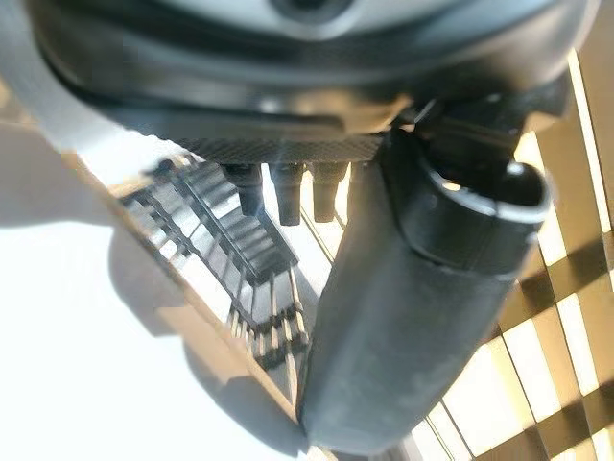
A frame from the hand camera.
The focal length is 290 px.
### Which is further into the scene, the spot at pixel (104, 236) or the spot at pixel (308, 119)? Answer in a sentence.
The spot at pixel (104, 236) lies farther out.

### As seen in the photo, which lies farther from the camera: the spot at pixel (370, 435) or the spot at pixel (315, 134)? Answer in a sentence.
The spot at pixel (370, 435) is the farther one.

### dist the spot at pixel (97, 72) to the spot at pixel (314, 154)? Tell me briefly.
About 45 millimeters, straight-line.

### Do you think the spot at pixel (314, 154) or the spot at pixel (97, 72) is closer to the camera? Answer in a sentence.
It looks like the spot at pixel (97, 72) is nearer.

